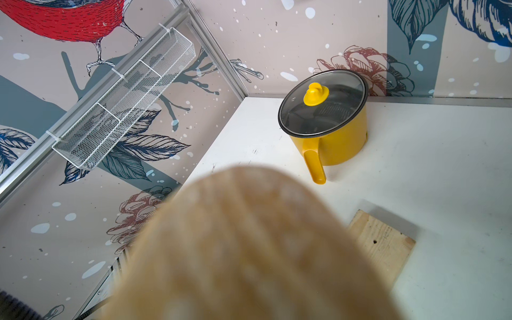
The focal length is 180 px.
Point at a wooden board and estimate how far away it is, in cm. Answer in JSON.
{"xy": [386, 246], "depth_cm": 26.1}
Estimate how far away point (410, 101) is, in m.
0.403
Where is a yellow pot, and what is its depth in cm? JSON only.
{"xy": [322, 120], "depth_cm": 32.9}
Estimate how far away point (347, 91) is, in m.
0.339
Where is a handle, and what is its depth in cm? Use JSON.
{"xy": [310, 146], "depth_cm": 32.5}
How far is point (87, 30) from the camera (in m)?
0.478
